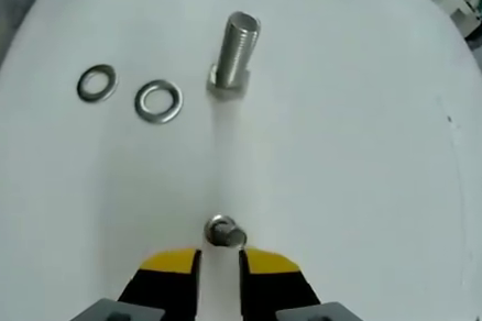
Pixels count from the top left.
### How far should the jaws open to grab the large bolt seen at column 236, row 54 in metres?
~0.018 m

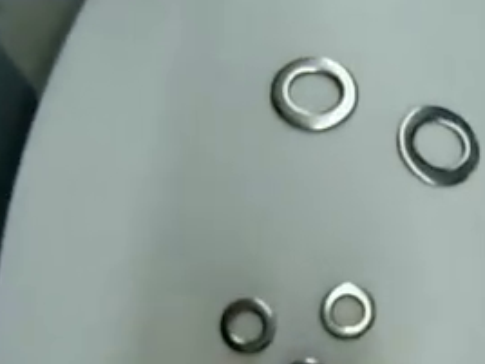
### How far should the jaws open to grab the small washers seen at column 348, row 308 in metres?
~0.020 m

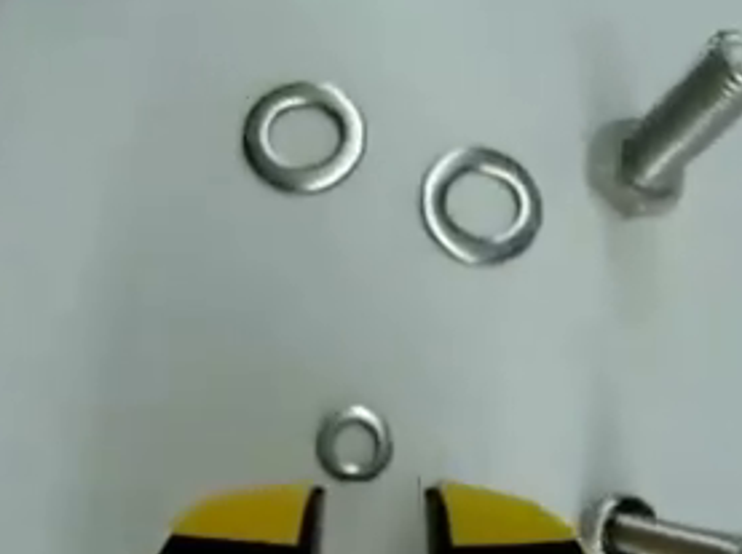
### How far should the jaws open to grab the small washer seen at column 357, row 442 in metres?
~0.019 m

